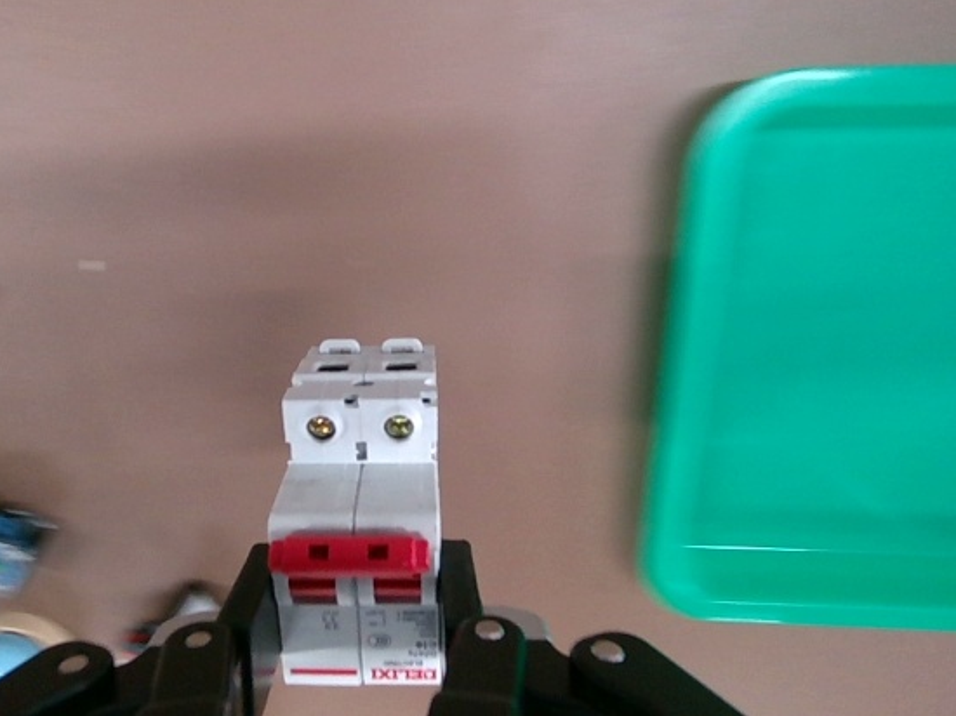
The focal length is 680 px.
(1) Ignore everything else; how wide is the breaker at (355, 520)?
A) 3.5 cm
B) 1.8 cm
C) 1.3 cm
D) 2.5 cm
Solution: A
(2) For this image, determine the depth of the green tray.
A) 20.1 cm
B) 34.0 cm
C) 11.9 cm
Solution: B
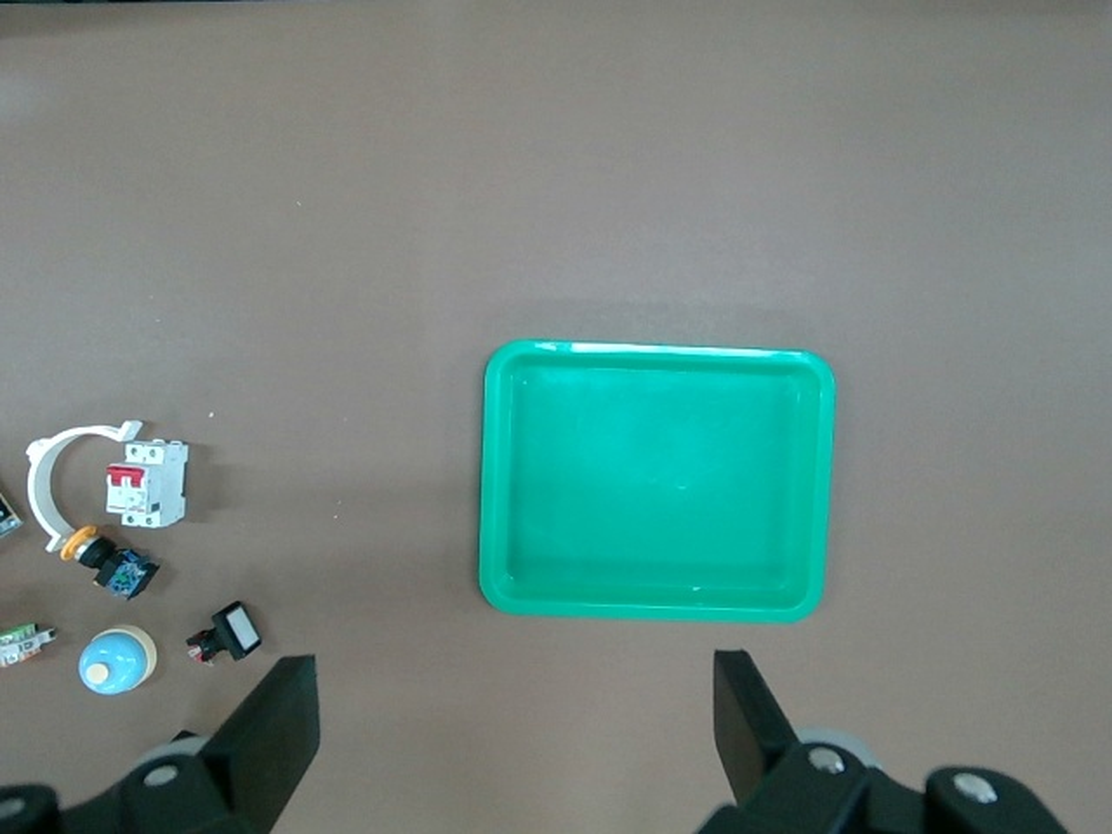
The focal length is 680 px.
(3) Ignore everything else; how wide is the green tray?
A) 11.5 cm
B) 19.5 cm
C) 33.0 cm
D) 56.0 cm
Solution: C
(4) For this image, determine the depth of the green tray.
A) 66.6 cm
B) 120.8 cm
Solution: A
